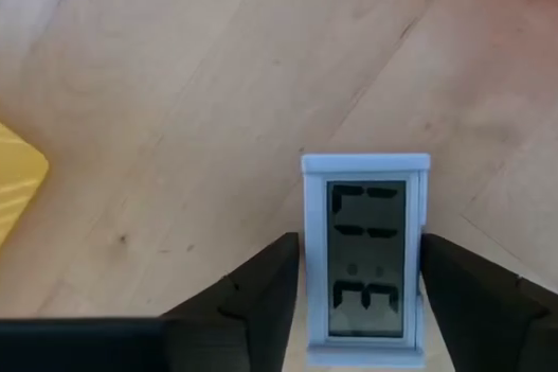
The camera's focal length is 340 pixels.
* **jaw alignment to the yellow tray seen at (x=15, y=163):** Left 10.5cm / up 2.6cm.
